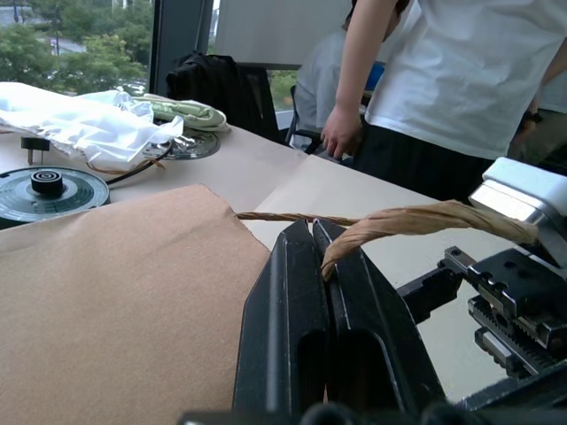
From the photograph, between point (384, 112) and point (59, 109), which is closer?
point (59, 109)

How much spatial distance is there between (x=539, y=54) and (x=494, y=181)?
2.617 ft

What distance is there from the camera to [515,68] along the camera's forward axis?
0.713m

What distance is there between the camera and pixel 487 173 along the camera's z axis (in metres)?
0.139

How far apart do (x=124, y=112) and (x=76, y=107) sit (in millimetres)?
64

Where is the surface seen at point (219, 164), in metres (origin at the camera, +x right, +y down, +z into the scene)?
(-0.103, -0.083, 0.563)

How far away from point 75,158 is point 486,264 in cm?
48.5

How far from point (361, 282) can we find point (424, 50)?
2.699 ft

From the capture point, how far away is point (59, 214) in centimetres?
34.4

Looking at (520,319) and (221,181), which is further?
(221,181)

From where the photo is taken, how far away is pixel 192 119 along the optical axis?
63.9 centimetres

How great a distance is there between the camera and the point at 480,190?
13.9cm

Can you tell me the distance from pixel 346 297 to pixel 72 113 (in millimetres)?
532

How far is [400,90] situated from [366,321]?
823mm

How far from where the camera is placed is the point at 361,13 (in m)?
0.717

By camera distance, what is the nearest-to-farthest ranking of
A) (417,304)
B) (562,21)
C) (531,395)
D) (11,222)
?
(531,395) < (417,304) < (11,222) < (562,21)

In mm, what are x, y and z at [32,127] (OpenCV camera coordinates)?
(-333, -118, 454)

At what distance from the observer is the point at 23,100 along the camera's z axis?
0.488 m

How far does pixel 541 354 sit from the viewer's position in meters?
0.122

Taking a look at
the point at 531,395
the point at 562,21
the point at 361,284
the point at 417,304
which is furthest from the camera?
the point at 562,21

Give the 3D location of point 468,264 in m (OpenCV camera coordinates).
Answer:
(0.080, 0.021, 0.149)

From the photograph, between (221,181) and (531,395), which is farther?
(221,181)

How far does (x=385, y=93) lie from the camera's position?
80.8 cm
